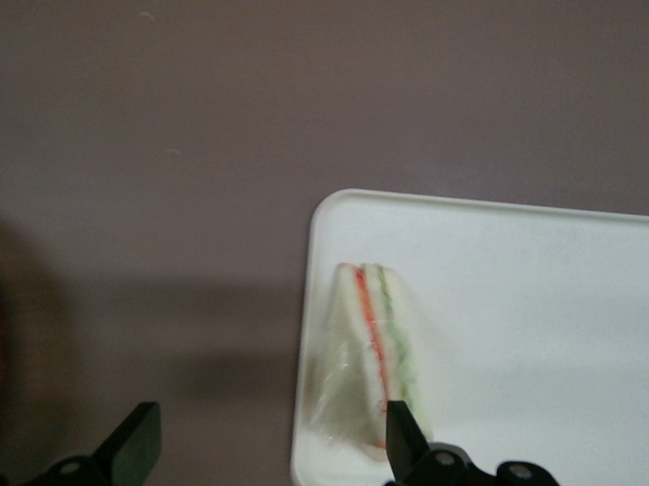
The picture puts pixel (330, 187) at a depth of 14 inches.
Pixel (94, 182) lies at roughly 13 inches from the camera.
The distance of pixel (461, 376) from pixel (150, 122) is about 14 inches.
In this image, the depth of pixel (339, 207) is roughly 13 inches.
The distance between the lens and pixel (348, 142) is 14 inches.
The camera depth at pixel (282, 225) is 13 inches.
